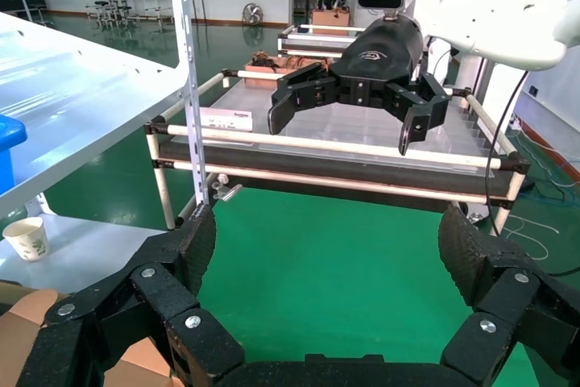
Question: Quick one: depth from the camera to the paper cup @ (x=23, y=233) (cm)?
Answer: Looks like 76.0 cm.

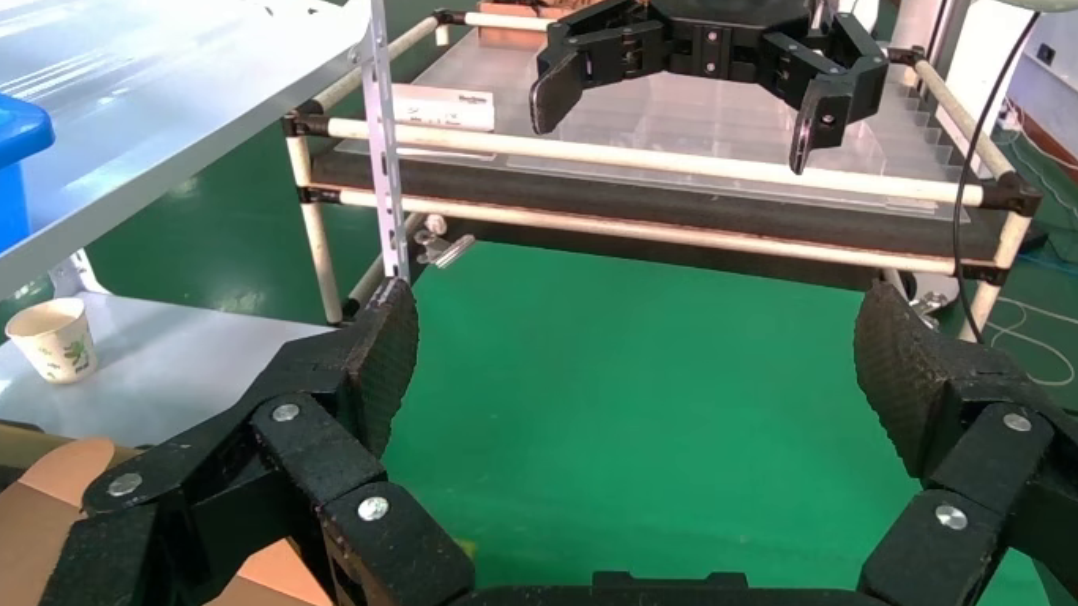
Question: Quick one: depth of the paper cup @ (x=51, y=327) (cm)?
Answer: Looks like 76.7 cm.

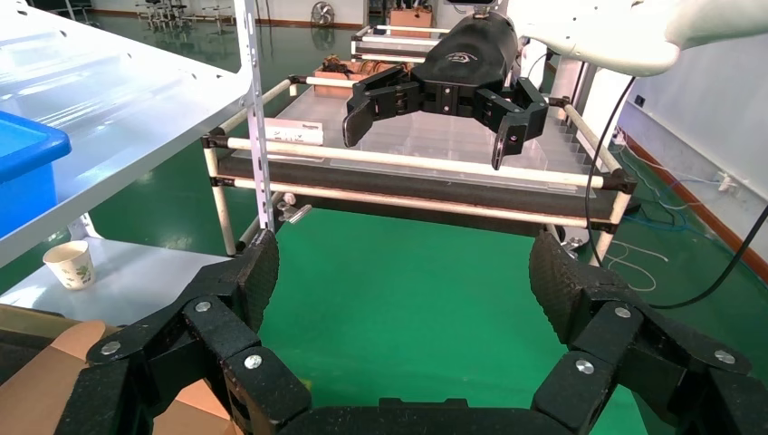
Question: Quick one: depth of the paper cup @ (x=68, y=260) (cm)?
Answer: Looks like 75.9 cm.

